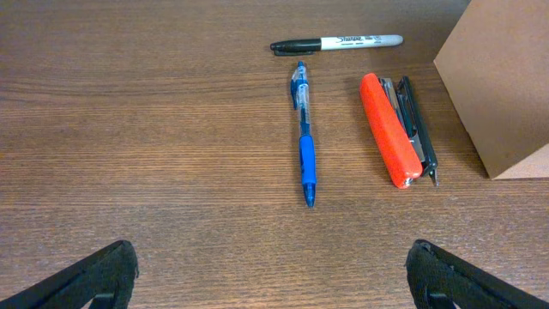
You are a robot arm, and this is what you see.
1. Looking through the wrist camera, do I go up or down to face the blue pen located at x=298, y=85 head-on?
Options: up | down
up
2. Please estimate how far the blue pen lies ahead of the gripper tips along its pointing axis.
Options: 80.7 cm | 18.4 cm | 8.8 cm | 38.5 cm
18.4 cm
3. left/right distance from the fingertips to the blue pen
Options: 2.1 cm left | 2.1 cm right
2.1 cm right
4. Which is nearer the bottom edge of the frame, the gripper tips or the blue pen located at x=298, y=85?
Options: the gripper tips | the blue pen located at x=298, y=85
the gripper tips
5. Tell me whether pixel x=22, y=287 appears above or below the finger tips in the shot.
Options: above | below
below
